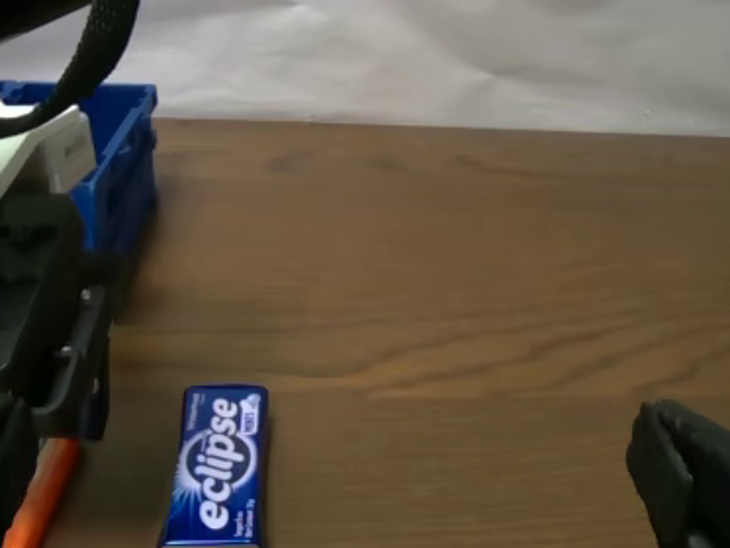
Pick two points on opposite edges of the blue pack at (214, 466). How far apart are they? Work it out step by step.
Physical size ≈ 3.5 cm
Opposite edges: (176, 465), (262, 468)
Size in the image = √((262 − 176)² + (468 − 465)²) = 86 px
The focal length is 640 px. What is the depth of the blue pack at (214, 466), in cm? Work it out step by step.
Depth = focal length × physical size / size in the image = 640 × 3.5 / 86 = 26.0 cm
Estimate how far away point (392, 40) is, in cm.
58.5
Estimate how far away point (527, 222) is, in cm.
49.1
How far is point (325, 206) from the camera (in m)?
0.492
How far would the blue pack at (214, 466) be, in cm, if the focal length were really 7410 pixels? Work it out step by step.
Depth = focal length × physical size / size in the image = 7410 × 3.5 / 86 = 301.6 cm
